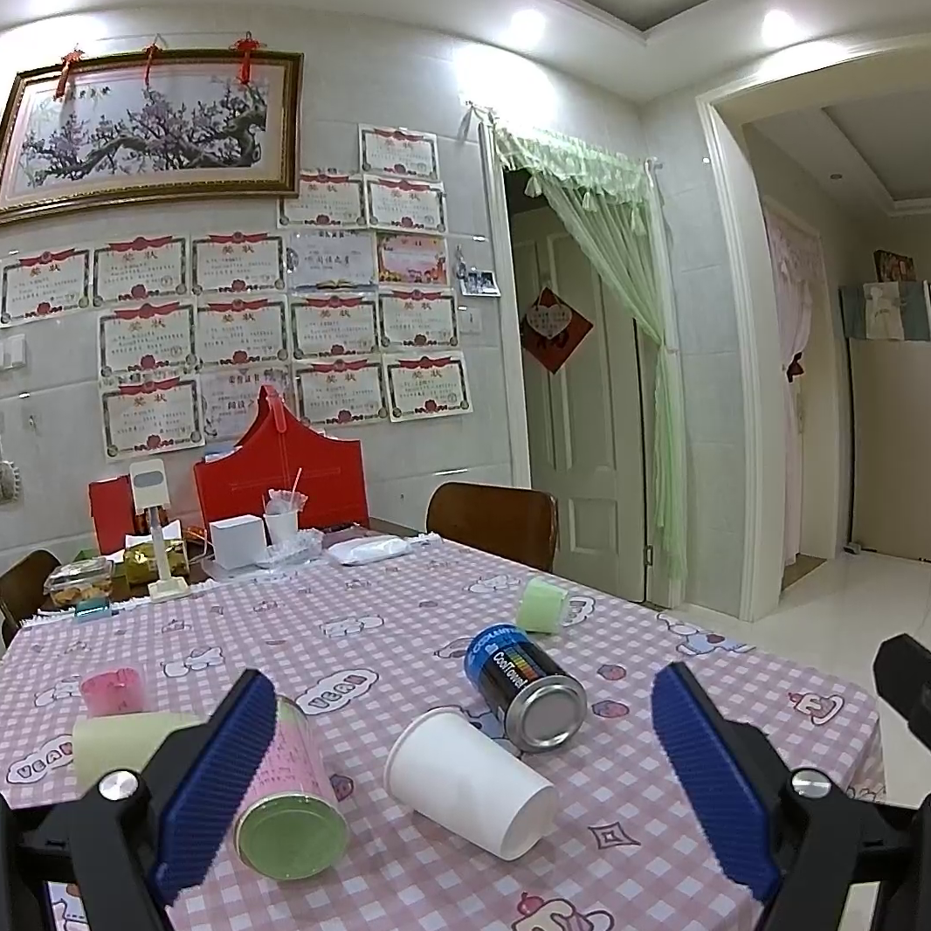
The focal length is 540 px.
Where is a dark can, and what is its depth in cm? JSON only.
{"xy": [541, 706], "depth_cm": 36.1}
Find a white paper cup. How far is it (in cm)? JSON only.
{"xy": [444, 766], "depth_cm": 28.9}
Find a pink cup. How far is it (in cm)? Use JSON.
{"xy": [114, 691], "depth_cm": 36.3}
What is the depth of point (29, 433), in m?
1.03
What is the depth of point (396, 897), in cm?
24.6
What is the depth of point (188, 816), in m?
0.07
